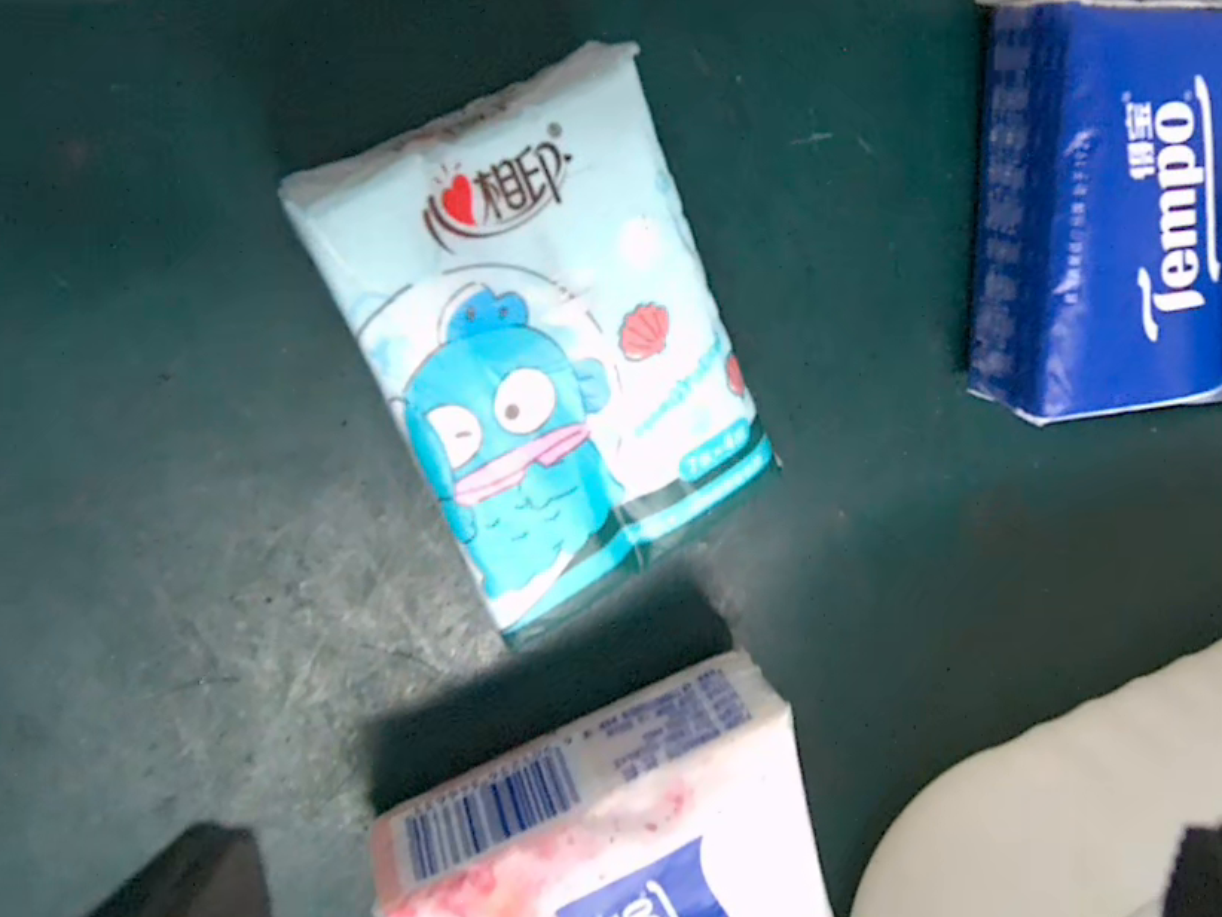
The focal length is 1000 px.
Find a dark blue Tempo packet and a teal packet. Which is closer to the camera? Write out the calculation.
Dark blue Tempo packet: at (1117, 85), depth ≈ 17.5 cm
Teal packet: at (503, 247), depth ≈ 13.7 cm
Comparison: 13.7 < 17.5
Closer: teal packet
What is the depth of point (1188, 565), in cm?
25.1
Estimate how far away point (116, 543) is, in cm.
15.2
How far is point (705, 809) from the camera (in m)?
0.172
